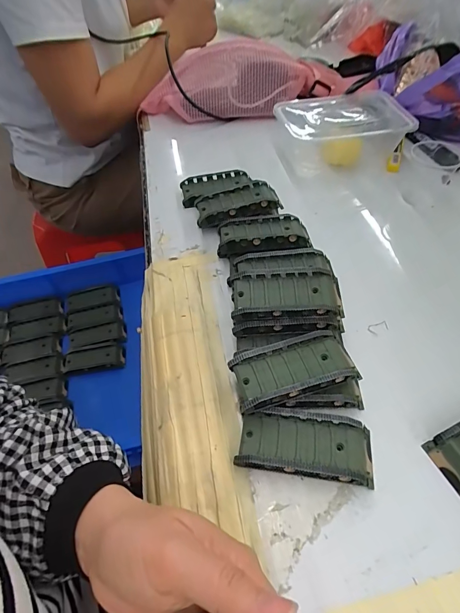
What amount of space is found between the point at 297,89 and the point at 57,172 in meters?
0.485

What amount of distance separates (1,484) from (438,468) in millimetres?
310

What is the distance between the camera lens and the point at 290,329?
0.312 m

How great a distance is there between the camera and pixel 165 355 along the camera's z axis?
0.319 meters

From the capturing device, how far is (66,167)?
71.5cm

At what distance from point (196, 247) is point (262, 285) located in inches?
4.93

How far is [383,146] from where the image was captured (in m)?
0.483

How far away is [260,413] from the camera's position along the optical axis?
276 millimetres

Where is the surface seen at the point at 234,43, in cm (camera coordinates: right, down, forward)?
(0.7, -41.7, 56.8)

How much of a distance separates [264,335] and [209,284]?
92 millimetres

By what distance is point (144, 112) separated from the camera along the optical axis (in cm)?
61.4

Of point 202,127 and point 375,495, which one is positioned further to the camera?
point 202,127

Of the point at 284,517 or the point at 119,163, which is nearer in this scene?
the point at 284,517

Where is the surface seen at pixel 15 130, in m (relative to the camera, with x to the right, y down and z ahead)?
(-0.412, -0.337, 0.687)

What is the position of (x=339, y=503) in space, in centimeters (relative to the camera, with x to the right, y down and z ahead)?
(7.6, 13.7, 24.8)

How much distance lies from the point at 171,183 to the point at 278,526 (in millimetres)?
418

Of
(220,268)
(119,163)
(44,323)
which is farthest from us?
(119,163)

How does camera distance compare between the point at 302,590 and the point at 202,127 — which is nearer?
the point at 302,590

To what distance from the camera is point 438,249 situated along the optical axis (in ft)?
1.328

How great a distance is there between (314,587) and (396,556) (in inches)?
2.24

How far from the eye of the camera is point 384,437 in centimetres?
27.6

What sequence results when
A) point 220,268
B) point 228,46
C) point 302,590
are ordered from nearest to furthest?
point 302,590
point 220,268
point 228,46

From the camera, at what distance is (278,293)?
31.8 cm
